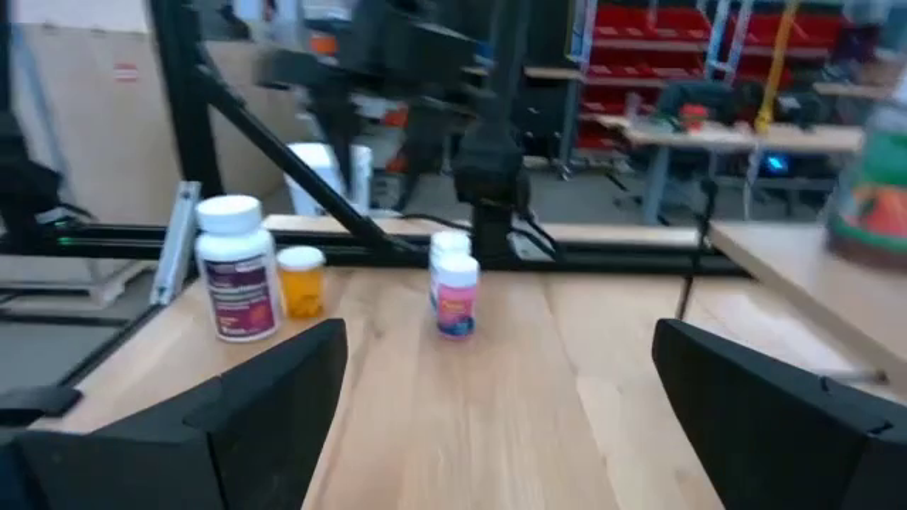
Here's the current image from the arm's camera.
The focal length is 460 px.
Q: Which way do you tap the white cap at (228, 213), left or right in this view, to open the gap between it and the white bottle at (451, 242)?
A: left
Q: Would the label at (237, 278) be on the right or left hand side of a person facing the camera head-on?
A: right
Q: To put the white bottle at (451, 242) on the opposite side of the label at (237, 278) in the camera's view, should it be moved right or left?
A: left
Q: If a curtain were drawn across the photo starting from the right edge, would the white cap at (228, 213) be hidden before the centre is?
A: no
